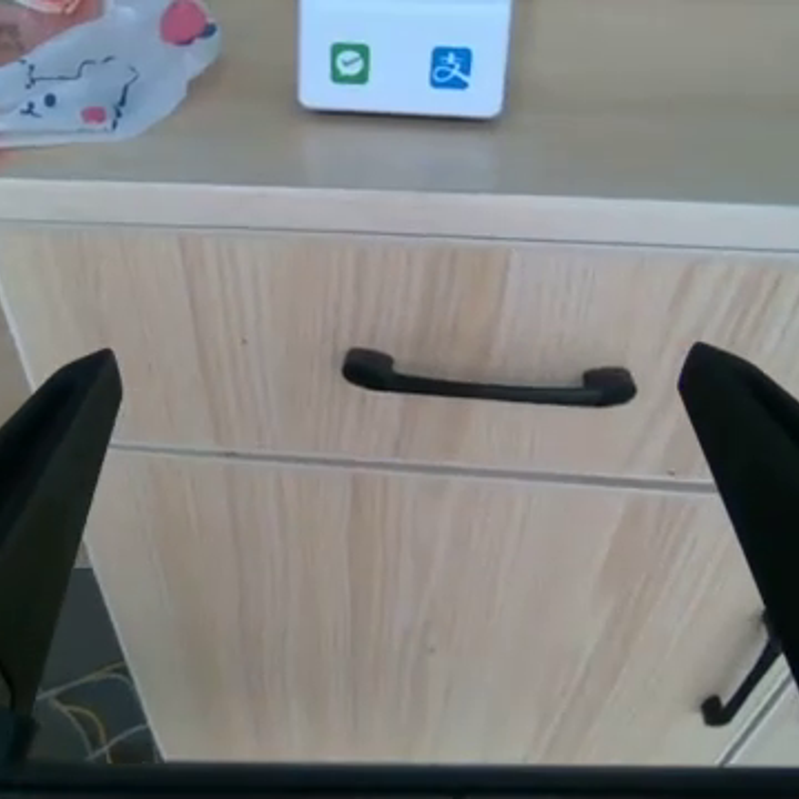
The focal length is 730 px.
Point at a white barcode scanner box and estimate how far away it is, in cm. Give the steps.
Location: (402, 56)
Opposite edges: (298, 59), (509, 59)
Size in the image = 509 - 298 = 211 px
Physical size ≈ 9.7 cm
Distance from the camera = focal length * physical size / size in the image = 730 * 9.7 / 211 = 33.6 cm
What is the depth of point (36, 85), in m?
0.333
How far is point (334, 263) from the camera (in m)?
0.338
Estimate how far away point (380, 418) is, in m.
0.400
